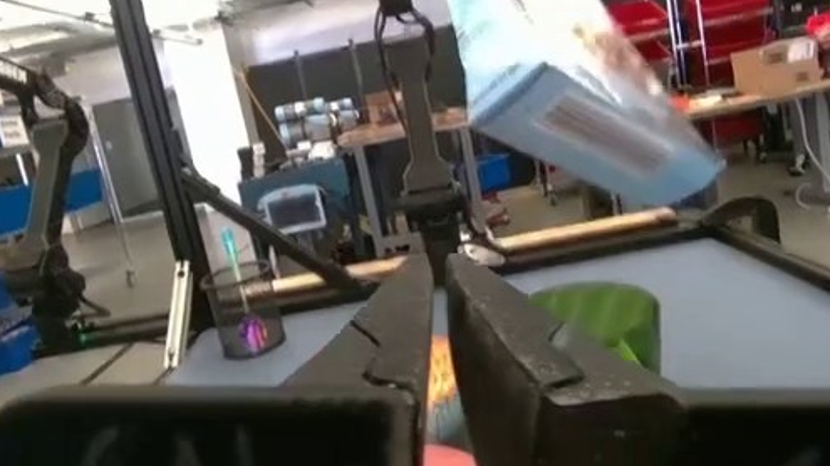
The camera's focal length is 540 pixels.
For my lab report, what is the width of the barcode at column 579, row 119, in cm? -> 2.6
